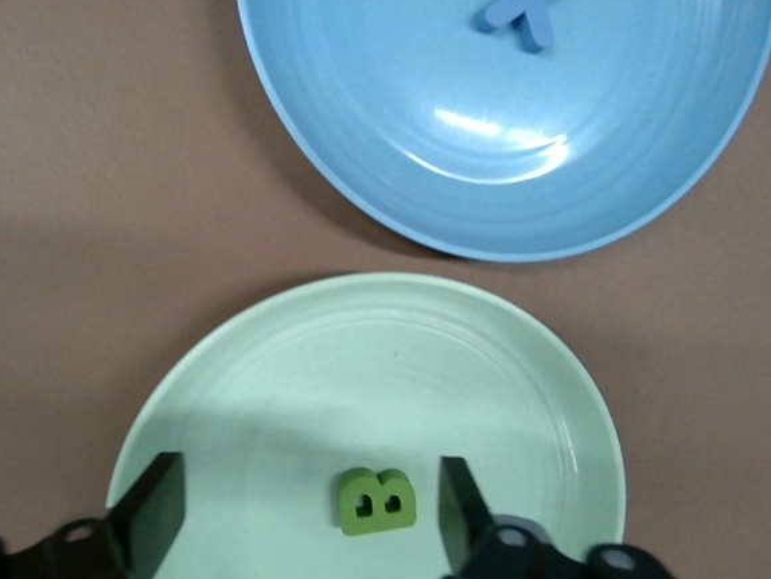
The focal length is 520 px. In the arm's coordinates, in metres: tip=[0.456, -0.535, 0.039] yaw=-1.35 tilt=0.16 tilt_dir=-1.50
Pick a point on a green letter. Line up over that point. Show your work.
Green letter: at (377, 498)
Going straight down, the gripper lands at: (301, 437)
Error right in the picture ≈ 0.029 m
Error up in the picture ≈ -0.023 m
Picture right, in the arm's axes = (cos(yaw), sin(yaw)) = (cos(-1.35), sin(-1.35)) = (0.219, -0.976)
Picture up, in the arm's axes = (-sin(yaw), cos(yaw)) = (0.976, 0.219)
Move = error right × picture right + error up × picture up = 0.029 × (0.219, -0.976) + (-0.023) × (0.976, 0.219) = (-0.016, -0.033) m
New position = tip + move = (0.456, -0.535) + (-0.016, -0.033) = (0.440, -0.568) m
Length of the move = √((-0.016)² + (-0.033)²) = 0.037 m
Lined up already (within 0.02 m)? 0.037 ≥ 0.02, so no
